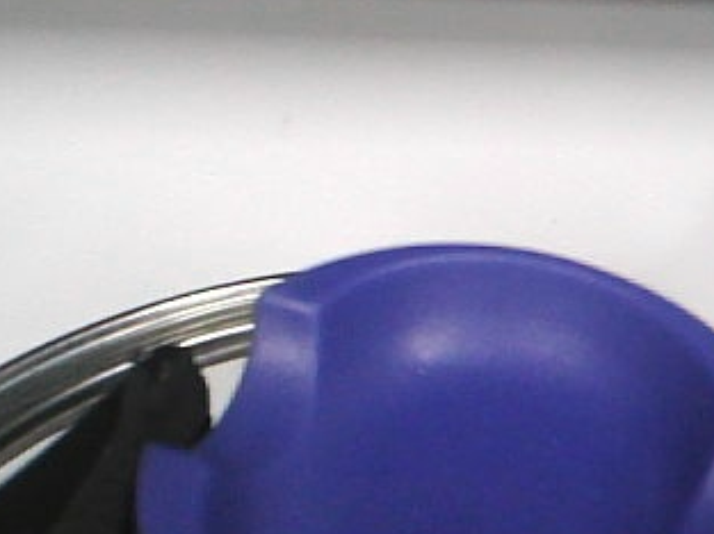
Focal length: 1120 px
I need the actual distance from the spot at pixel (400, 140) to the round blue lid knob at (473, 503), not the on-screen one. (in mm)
about 297 millimetres
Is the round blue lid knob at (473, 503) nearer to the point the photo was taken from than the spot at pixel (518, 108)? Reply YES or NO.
YES
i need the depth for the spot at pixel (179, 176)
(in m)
about 0.401 metres
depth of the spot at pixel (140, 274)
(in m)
about 0.416 metres
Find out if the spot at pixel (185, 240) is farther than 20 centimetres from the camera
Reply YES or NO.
YES
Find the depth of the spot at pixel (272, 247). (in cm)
about 41.6 centimetres
